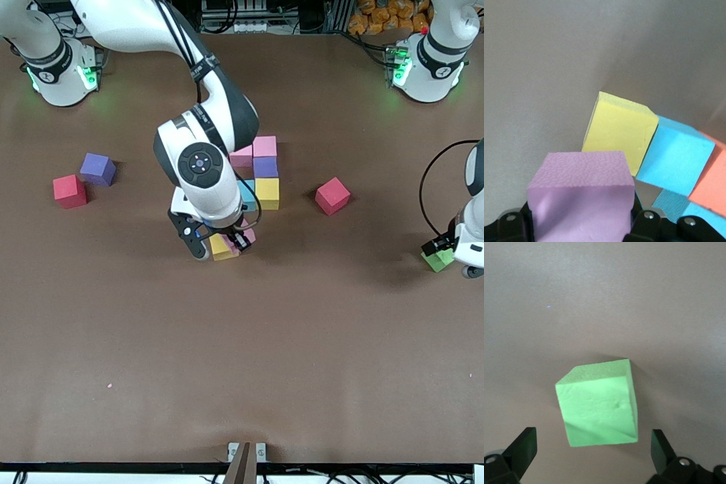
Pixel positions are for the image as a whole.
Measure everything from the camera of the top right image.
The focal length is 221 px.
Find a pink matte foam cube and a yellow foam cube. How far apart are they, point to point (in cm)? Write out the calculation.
Pink matte foam cube: pixel (582, 195), depth ≈ 11.3 cm
Yellow foam cube: pixel (620, 130), depth ≈ 20.2 cm
Offset across the image ≈ 3.9 cm
Depth offset = 20.2 - 11.3 = 8.9 cm
Total distance = √(offset across the image² + depth offset²) = √(3.9² + 8.9²) = 9.7 cm
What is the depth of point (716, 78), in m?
0.254
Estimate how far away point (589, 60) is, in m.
0.251
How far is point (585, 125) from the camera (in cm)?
26.8
